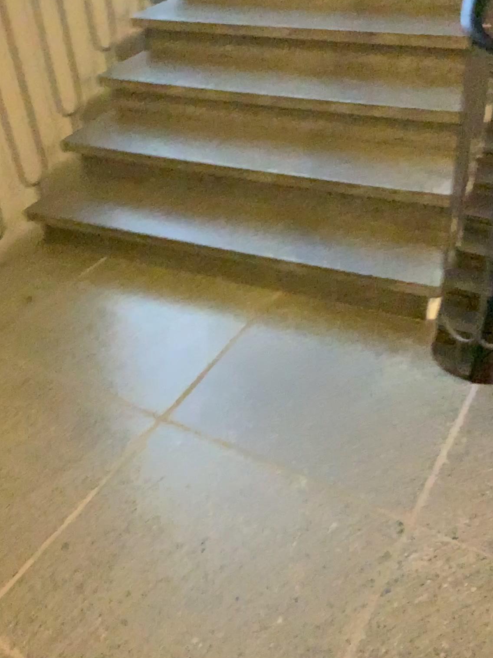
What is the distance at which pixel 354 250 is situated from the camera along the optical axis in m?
2.30

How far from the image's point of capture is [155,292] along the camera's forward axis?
2.42 meters

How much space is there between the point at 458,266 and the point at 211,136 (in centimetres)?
119

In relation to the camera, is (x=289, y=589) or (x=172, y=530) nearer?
(x=289, y=589)

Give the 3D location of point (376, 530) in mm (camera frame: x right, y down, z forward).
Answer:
(301, 463, 1606)

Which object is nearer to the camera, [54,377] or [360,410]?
[360,410]

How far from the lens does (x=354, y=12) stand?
9.33ft

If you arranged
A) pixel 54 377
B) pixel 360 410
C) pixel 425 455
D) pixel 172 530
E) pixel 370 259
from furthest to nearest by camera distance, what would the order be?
pixel 370 259 → pixel 54 377 → pixel 360 410 → pixel 425 455 → pixel 172 530

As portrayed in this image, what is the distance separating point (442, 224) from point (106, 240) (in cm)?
127

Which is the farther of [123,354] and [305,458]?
[123,354]

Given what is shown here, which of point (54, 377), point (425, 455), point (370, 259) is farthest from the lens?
point (370, 259)

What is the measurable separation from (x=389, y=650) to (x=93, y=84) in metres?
2.76

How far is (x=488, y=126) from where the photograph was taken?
1749 mm

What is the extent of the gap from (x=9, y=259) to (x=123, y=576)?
61.1 inches

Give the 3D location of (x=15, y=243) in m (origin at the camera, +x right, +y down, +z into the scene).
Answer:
(-0.94, -0.35, 2.80)

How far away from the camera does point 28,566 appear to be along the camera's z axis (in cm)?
159

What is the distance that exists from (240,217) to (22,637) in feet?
5.01

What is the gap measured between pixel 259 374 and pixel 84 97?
1.86 meters

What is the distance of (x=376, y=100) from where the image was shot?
2593mm

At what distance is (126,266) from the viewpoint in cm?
255

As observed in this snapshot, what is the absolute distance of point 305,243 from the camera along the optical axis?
7.68ft

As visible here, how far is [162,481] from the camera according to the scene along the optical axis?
5.76 ft

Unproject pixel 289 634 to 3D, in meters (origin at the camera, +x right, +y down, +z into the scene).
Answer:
(0.09, 0.62, 1.43)
